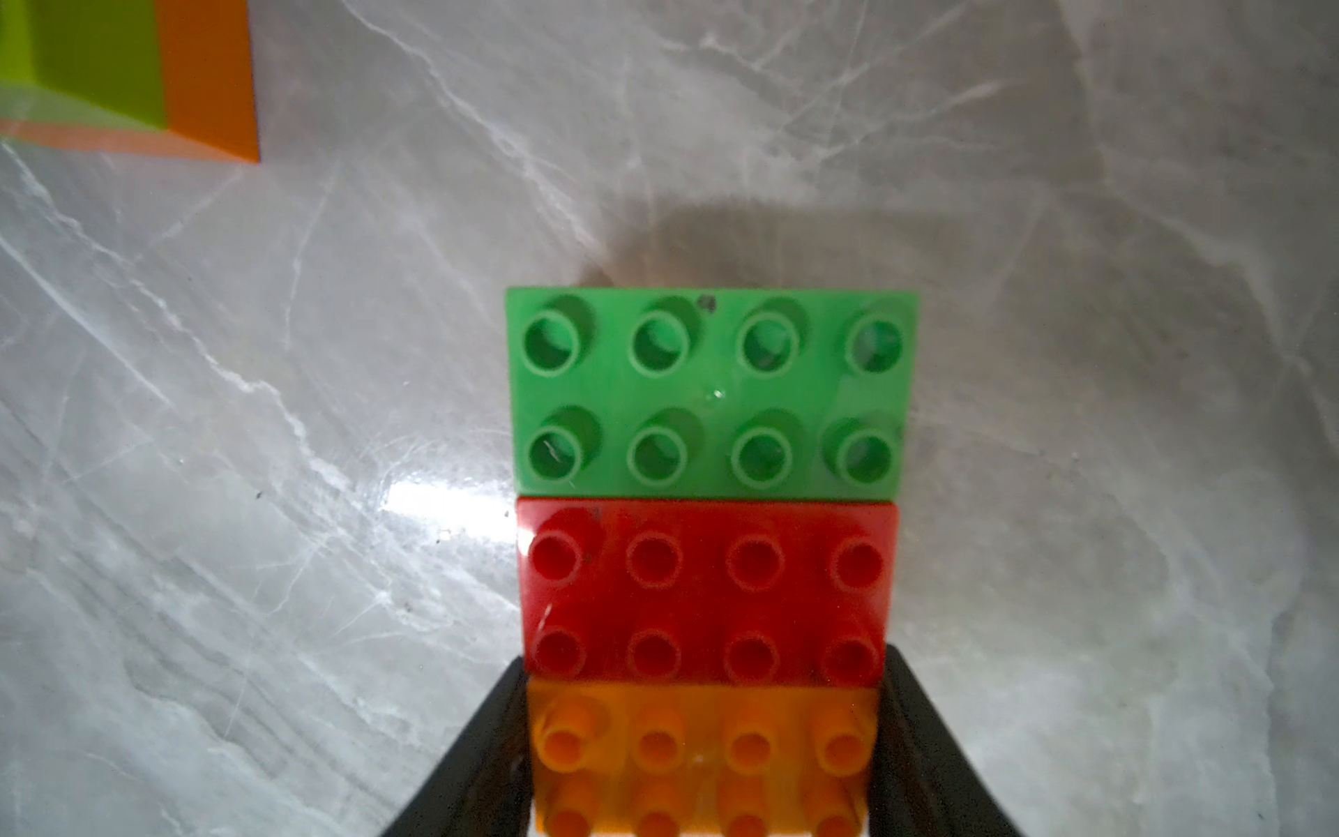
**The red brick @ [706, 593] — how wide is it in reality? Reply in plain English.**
For the red brick @ [706, 593], the width is 3.0 cm.

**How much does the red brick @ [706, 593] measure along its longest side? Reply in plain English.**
The true length of the red brick @ [706, 593], not its pixel size, is 6.1 cm.

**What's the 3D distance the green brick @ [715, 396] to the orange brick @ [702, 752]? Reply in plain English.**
The distance of the green brick @ [715, 396] from the orange brick @ [702, 752] is about 5.8 cm.

